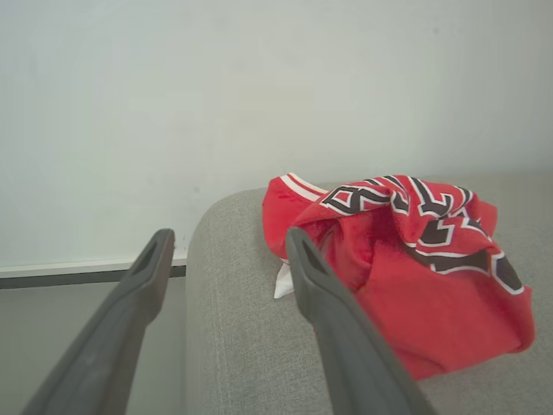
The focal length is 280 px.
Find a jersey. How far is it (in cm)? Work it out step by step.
Position in the image: (417, 259)
Opposite edges: (336, 188), (521, 351)
Size in the image = √((521 − 336)² + (351 − 188)²) = 247 px
Physical size ≈ 15.4 cm
Distance from the camera = focal length × physical size ÷ size in the image = 280 × 15.4 ÷ 247 = 17.5 cm
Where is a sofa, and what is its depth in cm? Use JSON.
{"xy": [239, 323], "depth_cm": 25.4}
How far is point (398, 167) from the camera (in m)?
0.578
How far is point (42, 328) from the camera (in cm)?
58.9
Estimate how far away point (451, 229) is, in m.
0.170
